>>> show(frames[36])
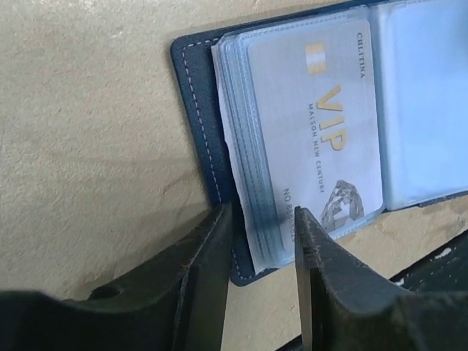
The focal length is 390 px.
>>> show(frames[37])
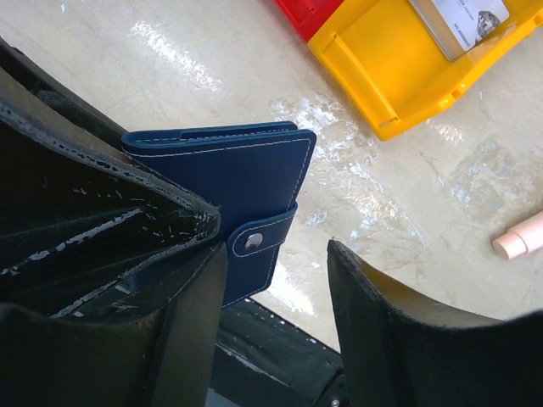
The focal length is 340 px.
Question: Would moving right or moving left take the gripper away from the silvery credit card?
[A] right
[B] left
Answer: B

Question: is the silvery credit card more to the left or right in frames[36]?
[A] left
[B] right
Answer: B

